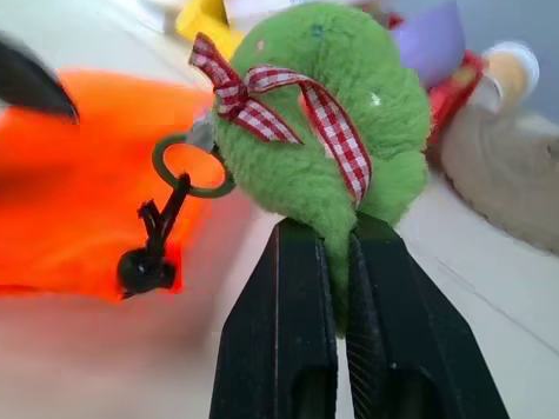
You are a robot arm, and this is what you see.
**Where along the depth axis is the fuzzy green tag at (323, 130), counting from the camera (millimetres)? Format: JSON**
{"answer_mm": 96}

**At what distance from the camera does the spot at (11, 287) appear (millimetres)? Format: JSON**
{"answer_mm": 202}

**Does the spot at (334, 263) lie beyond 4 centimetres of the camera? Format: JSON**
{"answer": true}

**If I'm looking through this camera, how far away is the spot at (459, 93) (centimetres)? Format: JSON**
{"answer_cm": 41.2}

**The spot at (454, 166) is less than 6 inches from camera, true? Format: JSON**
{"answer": false}

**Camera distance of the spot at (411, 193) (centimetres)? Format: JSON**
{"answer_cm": 11.1}

